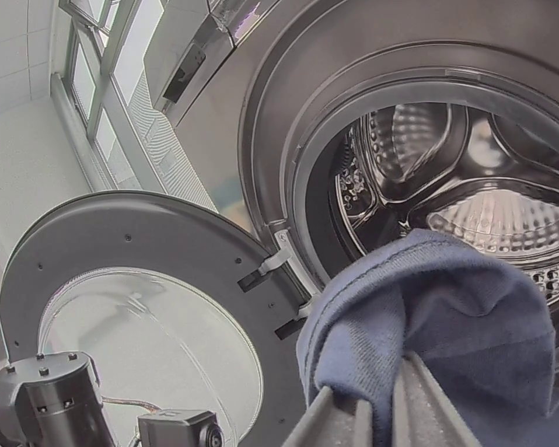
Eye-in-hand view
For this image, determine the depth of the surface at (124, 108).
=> 2.59m
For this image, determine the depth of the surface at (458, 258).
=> 0.07m
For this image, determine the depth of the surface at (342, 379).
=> 0.07m
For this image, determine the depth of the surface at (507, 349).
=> 0.07m
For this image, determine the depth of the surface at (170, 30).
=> 0.31m
